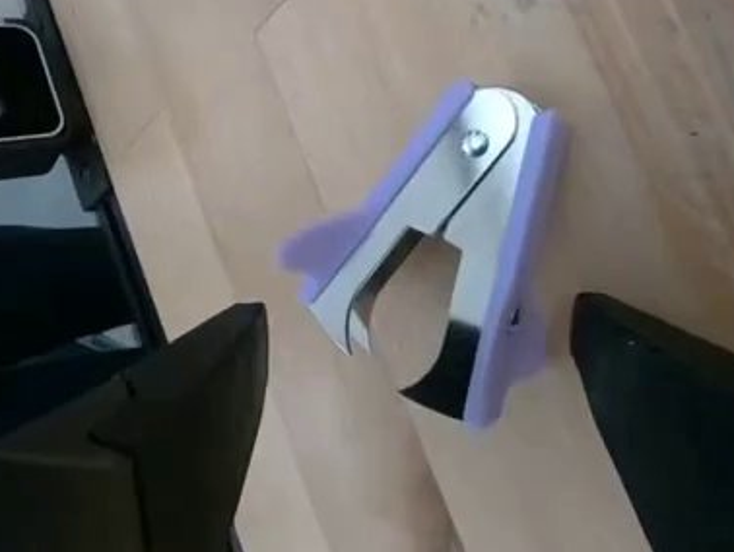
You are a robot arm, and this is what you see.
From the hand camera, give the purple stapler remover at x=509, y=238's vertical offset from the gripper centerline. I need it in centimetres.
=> 1.8 cm up
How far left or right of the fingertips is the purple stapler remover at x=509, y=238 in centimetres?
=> 1.2 cm to the right
